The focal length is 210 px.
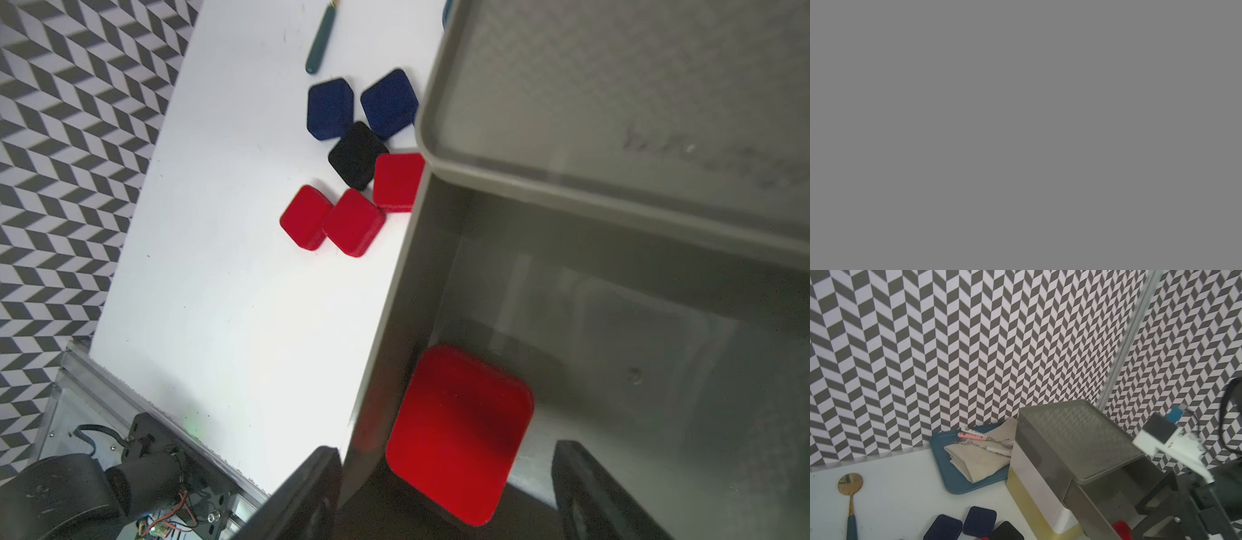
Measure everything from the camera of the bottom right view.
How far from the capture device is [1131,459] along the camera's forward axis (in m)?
0.379

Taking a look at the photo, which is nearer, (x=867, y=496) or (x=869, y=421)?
(x=867, y=496)

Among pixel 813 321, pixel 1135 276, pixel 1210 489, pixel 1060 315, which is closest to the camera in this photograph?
pixel 1210 489

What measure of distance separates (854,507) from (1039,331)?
22.62 inches

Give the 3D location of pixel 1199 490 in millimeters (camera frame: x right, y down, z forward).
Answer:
(185, 84, 207)

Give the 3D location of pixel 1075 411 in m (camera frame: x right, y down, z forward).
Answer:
(0.116, 0.017, 0.477)

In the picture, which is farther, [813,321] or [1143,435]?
[813,321]

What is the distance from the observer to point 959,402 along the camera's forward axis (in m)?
0.599

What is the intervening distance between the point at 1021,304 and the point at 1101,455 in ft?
1.263

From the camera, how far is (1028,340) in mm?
607

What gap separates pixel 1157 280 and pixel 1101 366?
29.4 centimetres

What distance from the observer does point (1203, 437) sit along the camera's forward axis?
64.0 cm

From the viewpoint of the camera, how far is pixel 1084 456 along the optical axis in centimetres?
36.0

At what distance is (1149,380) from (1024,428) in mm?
586

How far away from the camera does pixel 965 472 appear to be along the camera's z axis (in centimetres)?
51.8

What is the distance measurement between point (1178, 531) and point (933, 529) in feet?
1.350

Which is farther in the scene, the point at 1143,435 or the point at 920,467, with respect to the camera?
the point at 920,467

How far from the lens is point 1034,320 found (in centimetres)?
58.4

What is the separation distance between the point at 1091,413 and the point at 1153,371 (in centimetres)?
42.2

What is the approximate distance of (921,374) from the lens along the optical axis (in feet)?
1.686

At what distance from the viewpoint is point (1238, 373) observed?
564 mm

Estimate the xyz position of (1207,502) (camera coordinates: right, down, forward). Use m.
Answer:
(0.188, 0.094, 0.200)

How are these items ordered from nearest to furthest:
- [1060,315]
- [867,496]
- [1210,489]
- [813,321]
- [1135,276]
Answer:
[1210,489] → [813,321] → [867,496] → [1060,315] → [1135,276]
